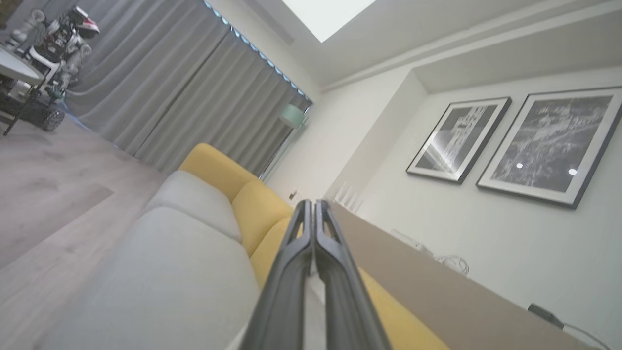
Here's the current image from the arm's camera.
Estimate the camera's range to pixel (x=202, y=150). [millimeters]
Approx. 2234 millimeters

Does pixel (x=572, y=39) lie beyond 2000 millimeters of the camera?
No

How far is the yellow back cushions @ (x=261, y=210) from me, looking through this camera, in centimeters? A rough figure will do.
Approx. 166 centimeters

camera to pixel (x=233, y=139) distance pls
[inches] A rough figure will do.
Approx. 122 inches

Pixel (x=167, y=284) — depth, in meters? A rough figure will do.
Approx. 0.66 meters

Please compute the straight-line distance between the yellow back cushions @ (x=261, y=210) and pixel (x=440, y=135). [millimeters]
Approx. 1349 millimeters

